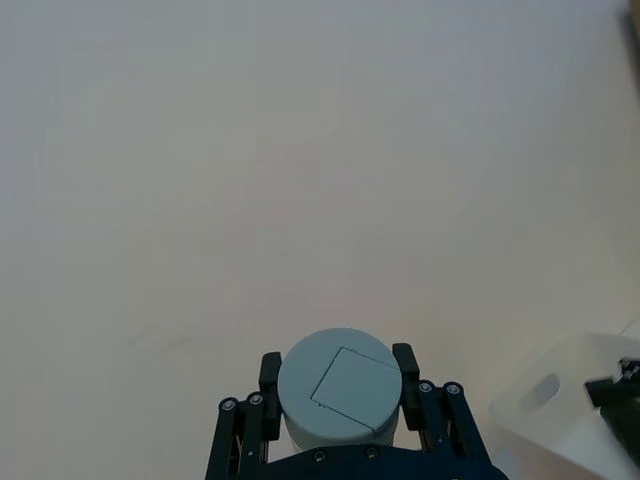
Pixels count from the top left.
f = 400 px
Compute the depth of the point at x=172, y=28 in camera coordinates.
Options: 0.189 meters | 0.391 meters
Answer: 0.391 meters
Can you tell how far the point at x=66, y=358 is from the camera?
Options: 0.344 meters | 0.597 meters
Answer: 0.344 meters
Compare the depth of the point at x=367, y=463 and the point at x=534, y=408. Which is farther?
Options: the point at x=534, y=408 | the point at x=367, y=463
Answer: the point at x=534, y=408
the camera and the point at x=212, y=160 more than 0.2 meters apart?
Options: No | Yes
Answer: Yes
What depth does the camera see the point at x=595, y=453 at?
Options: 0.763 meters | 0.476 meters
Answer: 0.476 meters
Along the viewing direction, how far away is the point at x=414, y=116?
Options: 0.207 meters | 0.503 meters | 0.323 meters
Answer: 0.503 meters
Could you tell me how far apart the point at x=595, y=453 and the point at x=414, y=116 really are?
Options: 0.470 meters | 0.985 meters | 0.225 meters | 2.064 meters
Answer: 0.470 meters
